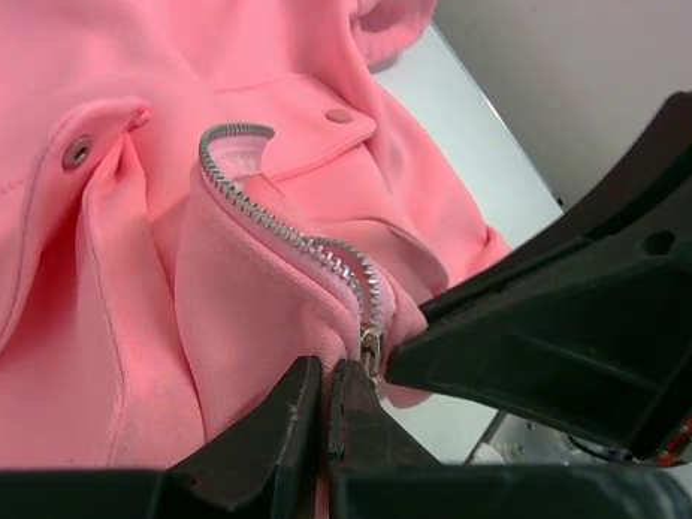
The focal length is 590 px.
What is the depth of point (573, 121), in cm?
67.5
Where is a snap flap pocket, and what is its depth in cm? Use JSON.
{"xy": [313, 123], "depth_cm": 36.9}
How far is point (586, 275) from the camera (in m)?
0.169
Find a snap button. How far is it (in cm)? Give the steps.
Location: (78, 153)
Edge pixels: (62, 167), (90, 140)
Size in the image = √((90 − 62)² + (167 − 140)²) = 39 px
Physical size ≈ 1.5 cm
Depth = focal length × physical size / size in the image = 590 × 1.5 / 39 = 22.7 cm
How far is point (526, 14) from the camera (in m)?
0.647
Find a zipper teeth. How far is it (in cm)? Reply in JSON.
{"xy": [323, 250], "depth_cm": 15.8}
